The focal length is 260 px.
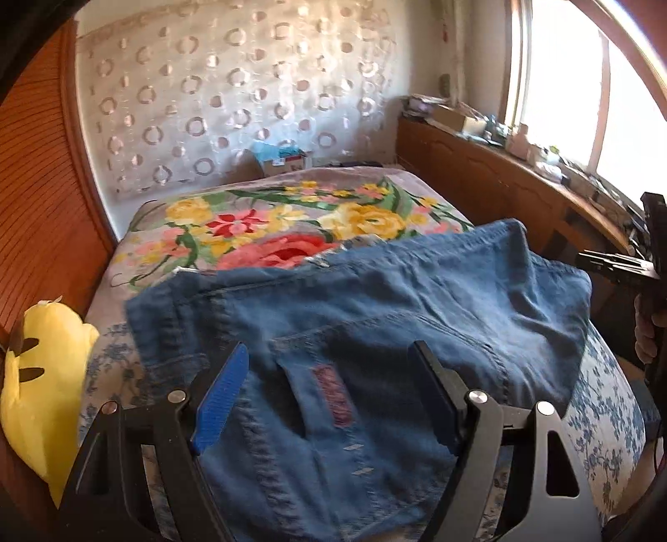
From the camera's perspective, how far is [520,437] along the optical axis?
0.05 m

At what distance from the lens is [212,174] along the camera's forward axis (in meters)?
1.60

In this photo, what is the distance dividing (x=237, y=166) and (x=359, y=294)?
5.832 feet

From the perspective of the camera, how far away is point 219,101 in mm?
1295

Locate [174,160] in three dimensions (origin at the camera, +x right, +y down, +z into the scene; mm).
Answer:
(-1068, -848, 1427)

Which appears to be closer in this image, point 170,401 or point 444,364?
point 170,401

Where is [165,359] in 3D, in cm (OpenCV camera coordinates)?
(-12.4, 6.0, 16.3)

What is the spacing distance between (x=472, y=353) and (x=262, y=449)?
6.75 inches

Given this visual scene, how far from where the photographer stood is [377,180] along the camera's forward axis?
47.67 inches

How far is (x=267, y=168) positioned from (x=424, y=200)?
3.375 ft

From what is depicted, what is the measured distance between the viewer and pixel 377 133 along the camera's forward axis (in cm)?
179.7

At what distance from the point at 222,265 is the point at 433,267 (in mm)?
612

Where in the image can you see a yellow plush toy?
(46, 376)

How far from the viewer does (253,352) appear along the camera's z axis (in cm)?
17.5

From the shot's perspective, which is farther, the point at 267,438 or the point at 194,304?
the point at 194,304

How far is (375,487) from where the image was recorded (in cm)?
12.8

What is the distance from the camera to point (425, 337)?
196 millimetres

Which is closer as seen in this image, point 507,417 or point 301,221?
point 507,417
